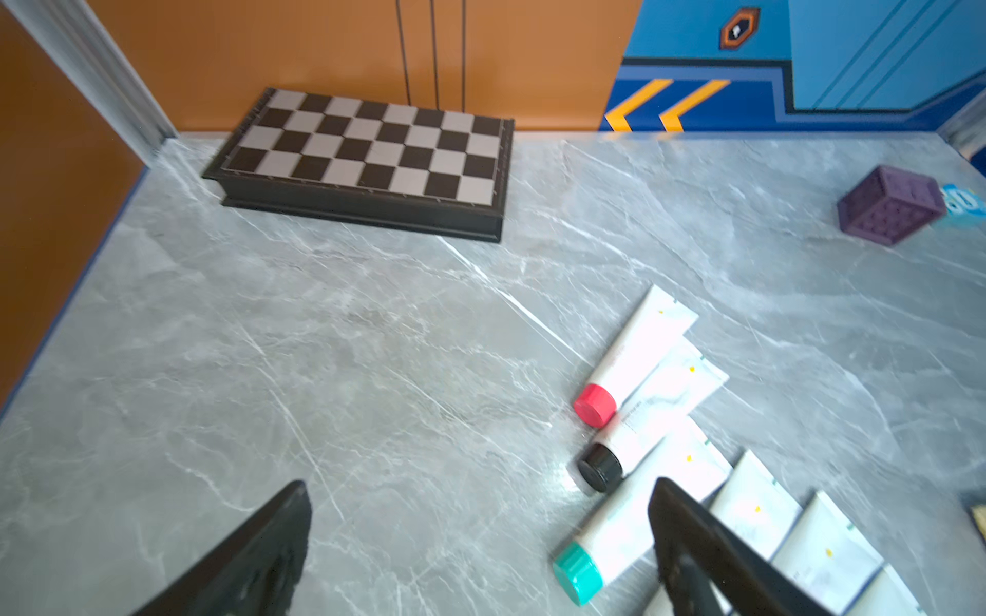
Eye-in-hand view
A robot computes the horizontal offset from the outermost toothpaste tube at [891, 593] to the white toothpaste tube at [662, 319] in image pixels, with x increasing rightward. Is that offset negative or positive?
negative

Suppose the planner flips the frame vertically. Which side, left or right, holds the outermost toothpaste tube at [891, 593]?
right

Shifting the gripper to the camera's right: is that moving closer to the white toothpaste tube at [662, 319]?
yes

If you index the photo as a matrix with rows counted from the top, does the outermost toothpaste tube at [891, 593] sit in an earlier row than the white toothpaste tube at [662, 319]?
no

